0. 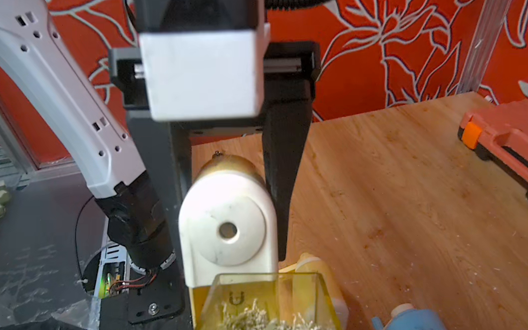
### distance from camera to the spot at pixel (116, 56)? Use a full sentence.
In this image, the depth of the spot at pixel (116, 56) is roughly 16.2 cm.

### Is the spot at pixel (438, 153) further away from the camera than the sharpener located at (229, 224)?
yes

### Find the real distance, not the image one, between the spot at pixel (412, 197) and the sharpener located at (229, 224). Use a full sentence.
The distance separating the spot at pixel (412, 197) and the sharpener located at (229, 224) is roughly 49.4 cm.

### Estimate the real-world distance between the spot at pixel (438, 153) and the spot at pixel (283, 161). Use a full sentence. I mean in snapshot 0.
The Euclidean distance from the spot at pixel (438, 153) to the spot at pixel (283, 161) measures 58.9 cm.

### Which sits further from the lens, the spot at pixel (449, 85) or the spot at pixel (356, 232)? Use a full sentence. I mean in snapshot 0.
Of the spot at pixel (356, 232) and the spot at pixel (449, 85), the one farther from the camera is the spot at pixel (449, 85).

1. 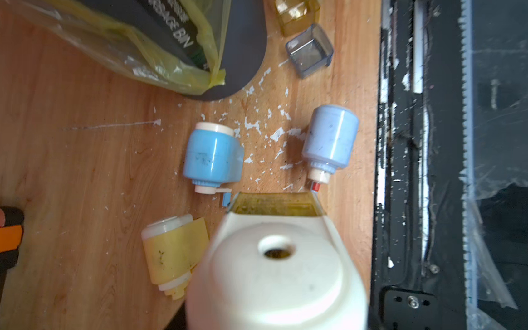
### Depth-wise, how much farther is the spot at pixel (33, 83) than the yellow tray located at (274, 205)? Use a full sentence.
From the viewpoint, the spot at pixel (33, 83) is farther than the yellow tray located at (274, 205) by approximately 29.4 cm.

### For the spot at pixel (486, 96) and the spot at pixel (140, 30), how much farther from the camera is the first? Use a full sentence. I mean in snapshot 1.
The depth of the spot at pixel (486, 96) minus the depth of the spot at pixel (140, 30) comes out to 11.8 cm.

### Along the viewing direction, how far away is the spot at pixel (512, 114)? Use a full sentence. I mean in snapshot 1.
The estimated depth of the spot at pixel (512, 114) from the camera is 27.2 cm.

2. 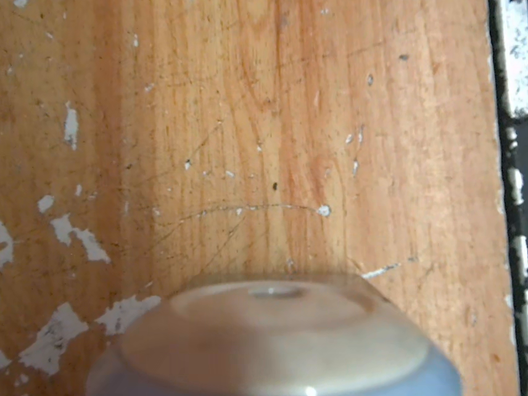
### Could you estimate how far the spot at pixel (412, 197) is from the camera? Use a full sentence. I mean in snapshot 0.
Along the camera's viewing axis, the spot at pixel (412, 197) is 56.4 cm out.

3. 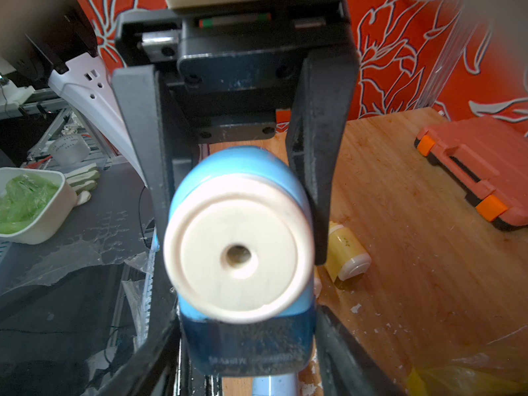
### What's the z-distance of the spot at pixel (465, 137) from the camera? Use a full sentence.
The z-distance from the camera to the spot at pixel (465, 137) is 56.1 cm.

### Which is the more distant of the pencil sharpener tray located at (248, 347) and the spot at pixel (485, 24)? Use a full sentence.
Given the pencil sharpener tray located at (248, 347) and the spot at pixel (485, 24), the farther one from the lens is the spot at pixel (485, 24).

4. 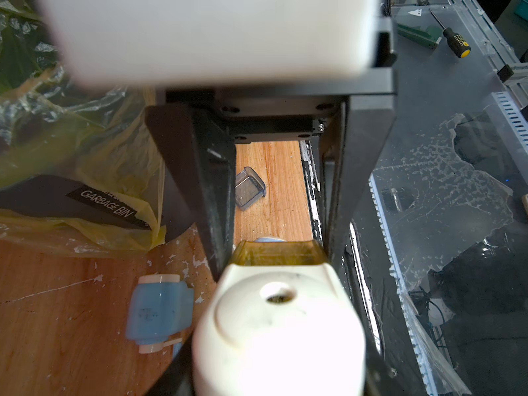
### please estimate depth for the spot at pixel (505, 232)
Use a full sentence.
The depth at the spot at pixel (505, 232) is 35.9 cm.

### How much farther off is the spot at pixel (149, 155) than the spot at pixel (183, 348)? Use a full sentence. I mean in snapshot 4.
Along the optical axis, the spot at pixel (149, 155) is offset behind the spot at pixel (183, 348) by 13.7 cm.

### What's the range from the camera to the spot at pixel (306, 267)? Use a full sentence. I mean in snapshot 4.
From the lens, the spot at pixel (306, 267) is about 7.9 cm away.

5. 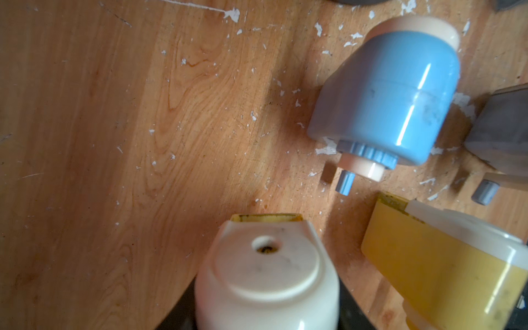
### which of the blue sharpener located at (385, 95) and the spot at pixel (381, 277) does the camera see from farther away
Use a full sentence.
Between the blue sharpener located at (385, 95) and the spot at pixel (381, 277), the one lying at greater depth is the spot at pixel (381, 277).

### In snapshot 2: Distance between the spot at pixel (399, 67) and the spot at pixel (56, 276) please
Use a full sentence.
The spot at pixel (399, 67) and the spot at pixel (56, 276) are 12.7 cm apart.

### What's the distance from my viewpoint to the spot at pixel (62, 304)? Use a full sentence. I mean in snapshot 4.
The distance from the camera to the spot at pixel (62, 304) is 35.6 cm.

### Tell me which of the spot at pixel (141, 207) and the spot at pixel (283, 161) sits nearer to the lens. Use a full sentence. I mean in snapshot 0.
Out of the spot at pixel (141, 207) and the spot at pixel (283, 161), closest to the camera is the spot at pixel (283, 161).

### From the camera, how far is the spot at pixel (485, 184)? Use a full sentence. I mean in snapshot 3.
In camera coordinates, the spot at pixel (485, 184) has a depth of 47.6 cm.

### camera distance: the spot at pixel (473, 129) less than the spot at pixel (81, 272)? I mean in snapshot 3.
no

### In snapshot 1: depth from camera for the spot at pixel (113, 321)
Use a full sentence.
From the lens, the spot at pixel (113, 321) is about 33.6 cm away.

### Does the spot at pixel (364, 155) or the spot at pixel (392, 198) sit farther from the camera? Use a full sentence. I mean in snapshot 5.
Of the spot at pixel (364, 155) and the spot at pixel (392, 198), the more remote from the camera is the spot at pixel (392, 198).

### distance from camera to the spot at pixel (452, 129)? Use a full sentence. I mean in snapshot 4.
The spot at pixel (452, 129) sits 43.7 cm from the camera.

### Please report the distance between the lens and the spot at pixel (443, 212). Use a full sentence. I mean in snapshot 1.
Looking through the camera, the spot at pixel (443, 212) is about 27.8 cm away.

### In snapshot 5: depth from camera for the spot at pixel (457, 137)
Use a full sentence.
The spot at pixel (457, 137) appears at a camera distance of 17.8 cm.

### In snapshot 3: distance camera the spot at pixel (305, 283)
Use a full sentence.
The distance from the camera to the spot at pixel (305, 283) is 7.1 cm.

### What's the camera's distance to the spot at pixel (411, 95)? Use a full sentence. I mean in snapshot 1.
Along the camera's viewing axis, the spot at pixel (411, 95) is 29.6 cm out.

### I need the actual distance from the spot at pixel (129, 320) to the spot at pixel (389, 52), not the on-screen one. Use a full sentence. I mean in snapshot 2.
The distance separating the spot at pixel (129, 320) and the spot at pixel (389, 52) is roughly 11.6 cm.

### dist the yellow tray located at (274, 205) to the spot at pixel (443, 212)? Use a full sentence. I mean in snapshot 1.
The actual distance between the yellow tray located at (274, 205) and the spot at pixel (443, 212) is close to 30.8 cm.

